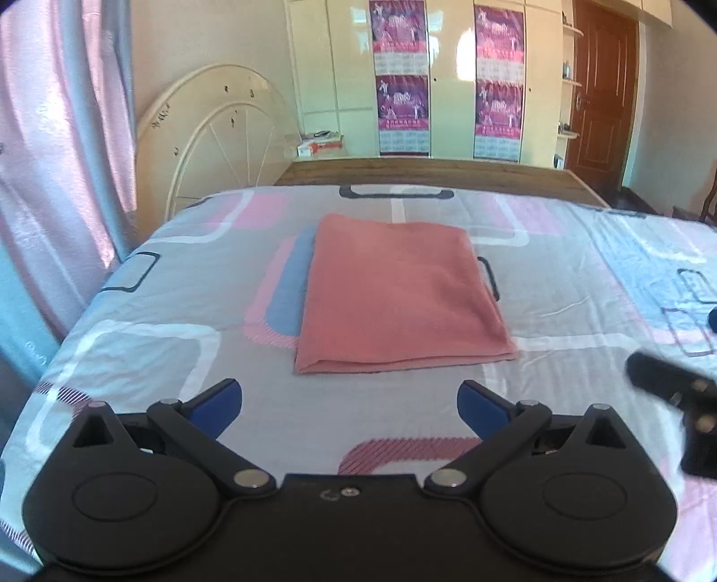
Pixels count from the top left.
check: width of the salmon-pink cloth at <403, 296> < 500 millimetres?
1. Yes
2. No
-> 1. Yes
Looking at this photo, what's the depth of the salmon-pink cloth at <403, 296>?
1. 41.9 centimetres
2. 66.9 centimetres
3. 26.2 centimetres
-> 1. 41.9 centimetres
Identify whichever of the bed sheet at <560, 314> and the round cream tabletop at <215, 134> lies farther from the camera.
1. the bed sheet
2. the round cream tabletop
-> 2. the round cream tabletop
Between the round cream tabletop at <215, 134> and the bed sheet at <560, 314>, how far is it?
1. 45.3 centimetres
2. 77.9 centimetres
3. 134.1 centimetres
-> 3. 134.1 centimetres
